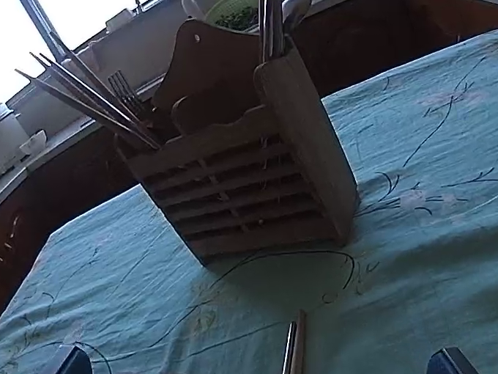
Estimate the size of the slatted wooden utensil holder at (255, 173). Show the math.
Real size: about 17.4 cm
Edges: (178, 32), (275, 246)
Apparent size = sqrt((275 - 178)^2 + (246 - 32)^2) = 235 px
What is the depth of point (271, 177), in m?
0.285
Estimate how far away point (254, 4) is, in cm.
136.3
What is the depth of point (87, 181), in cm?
147.2
